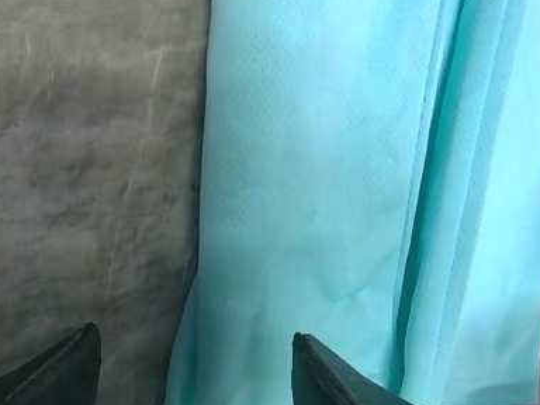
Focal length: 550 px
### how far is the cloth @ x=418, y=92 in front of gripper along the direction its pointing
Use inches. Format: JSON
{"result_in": 3.0}

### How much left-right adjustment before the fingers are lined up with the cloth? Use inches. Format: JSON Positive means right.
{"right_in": 2.8}

